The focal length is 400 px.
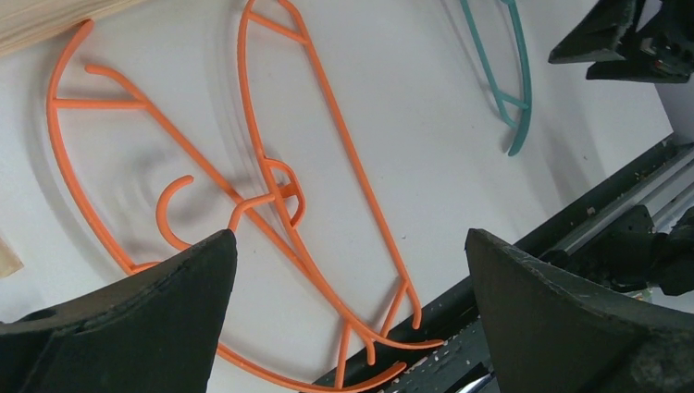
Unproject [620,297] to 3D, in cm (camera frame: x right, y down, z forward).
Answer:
(5.9, 2.2, 8.4)

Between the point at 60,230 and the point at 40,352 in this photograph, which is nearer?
the point at 40,352

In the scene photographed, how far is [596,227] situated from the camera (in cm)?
49.7

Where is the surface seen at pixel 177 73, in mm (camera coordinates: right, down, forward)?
(-140, -102, 328)

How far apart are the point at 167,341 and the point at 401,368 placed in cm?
31.3

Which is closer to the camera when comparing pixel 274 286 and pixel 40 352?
pixel 40 352

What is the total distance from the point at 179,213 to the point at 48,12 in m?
0.171

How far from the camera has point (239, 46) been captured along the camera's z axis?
33.9 cm

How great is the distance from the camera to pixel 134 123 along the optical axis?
31.2cm

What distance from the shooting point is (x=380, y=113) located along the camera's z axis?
39.8 centimetres

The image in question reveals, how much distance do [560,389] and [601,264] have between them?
0.475m

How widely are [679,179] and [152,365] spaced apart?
746mm

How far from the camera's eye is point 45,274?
10.95 inches

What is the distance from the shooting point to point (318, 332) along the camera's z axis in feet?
1.140

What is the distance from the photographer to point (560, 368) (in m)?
0.082

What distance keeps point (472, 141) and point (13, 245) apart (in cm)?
41.4

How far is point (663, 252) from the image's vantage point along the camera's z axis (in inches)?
15.87

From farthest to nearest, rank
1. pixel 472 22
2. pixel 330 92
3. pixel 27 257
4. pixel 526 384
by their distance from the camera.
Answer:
pixel 472 22 → pixel 330 92 → pixel 27 257 → pixel 526 384

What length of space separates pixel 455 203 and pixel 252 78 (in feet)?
0.786

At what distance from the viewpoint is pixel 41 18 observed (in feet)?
0.940

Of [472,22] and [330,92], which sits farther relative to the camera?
[472,22]

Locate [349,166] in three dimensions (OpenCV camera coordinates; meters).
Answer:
(0.002, -0.028, 0.378)

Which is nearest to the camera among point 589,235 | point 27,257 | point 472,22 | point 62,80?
point 27,257
